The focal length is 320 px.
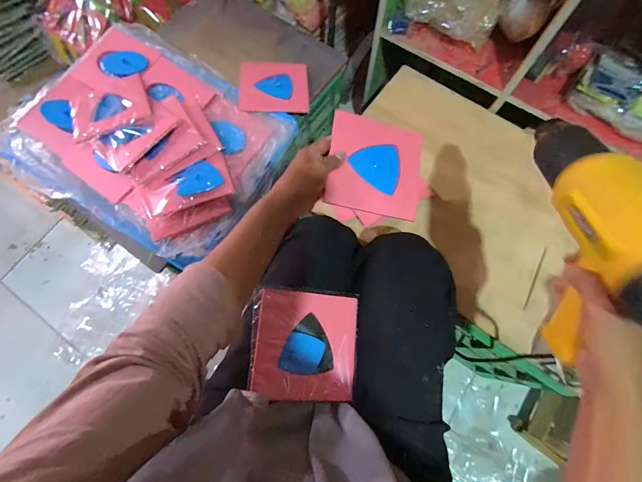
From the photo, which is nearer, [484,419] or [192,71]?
[192,71]

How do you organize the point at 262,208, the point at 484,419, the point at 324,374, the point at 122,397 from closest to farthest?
the point at 122,397, the point at 262,208, the point at 324,374, the point at 484,419

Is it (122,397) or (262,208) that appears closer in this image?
(122,397)

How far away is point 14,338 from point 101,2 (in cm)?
92.0

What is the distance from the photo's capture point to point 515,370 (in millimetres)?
632

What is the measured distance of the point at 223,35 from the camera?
2.744 feet

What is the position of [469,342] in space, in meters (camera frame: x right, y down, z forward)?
(0.298, 0.204, 0.644)

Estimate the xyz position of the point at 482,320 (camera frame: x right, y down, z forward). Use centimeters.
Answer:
(27.6, 13.6, 54.9)

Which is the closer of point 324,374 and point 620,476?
point 620,476

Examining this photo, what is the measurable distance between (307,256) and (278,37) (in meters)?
0.56

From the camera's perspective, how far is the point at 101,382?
0.26 metres

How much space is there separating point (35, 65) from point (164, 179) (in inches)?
43.65

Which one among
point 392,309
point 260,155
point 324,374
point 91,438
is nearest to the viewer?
point 91,438

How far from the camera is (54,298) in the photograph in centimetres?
91.0

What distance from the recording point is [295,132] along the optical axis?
0.64 metres

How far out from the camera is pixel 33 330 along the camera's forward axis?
899 mm

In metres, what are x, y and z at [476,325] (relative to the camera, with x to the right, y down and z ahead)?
(0.267, 0.145, 0.550)

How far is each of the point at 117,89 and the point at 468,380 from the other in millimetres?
1036

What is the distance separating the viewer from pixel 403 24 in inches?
26.02

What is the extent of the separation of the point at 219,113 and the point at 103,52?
28.2 centimetres

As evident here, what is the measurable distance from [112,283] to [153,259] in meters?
0.45

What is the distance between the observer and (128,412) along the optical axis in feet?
0.78

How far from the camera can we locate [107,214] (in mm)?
571
